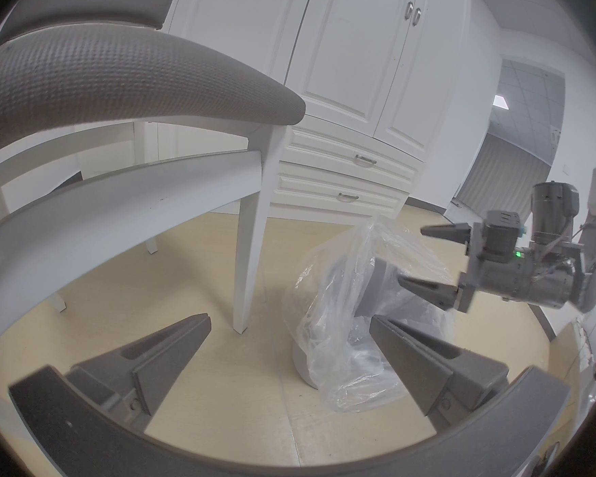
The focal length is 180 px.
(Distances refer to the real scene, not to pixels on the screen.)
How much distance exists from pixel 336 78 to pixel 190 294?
2.661 feet

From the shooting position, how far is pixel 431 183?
1.62m

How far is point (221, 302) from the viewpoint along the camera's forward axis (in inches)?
16.21

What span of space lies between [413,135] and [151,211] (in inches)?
38.35

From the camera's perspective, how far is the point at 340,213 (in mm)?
874

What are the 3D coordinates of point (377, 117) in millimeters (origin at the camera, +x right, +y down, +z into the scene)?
(326, -480, 582)

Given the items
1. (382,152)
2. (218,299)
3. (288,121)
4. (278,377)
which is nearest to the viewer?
(288,121)

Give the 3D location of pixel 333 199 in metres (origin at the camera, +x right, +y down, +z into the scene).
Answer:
(0.166, -0.181, 0.796)

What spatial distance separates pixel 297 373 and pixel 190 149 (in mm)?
731

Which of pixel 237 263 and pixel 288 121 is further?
pixel 237 263

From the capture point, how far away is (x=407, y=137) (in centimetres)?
66.3

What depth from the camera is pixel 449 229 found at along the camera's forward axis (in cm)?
20.3

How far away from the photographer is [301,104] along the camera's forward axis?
0.377 ft

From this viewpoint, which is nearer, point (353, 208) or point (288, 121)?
point (288, 121)

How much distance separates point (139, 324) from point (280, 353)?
33.1 centimetres

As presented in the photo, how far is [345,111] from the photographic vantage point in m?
0.55

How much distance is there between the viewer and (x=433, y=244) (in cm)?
110.7

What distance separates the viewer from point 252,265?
24.0 centimetres

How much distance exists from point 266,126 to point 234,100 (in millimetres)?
80

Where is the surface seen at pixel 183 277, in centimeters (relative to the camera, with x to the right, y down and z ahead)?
(-31.7, 11.1, 42.9)

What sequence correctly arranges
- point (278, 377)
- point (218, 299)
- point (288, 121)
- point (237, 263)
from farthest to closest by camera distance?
point (218, 299) → point (278, 377) → point (237, 263) → point (288, 121)

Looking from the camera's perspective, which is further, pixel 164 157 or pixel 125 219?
pixel 164 157

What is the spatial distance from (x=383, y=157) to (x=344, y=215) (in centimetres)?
34.0
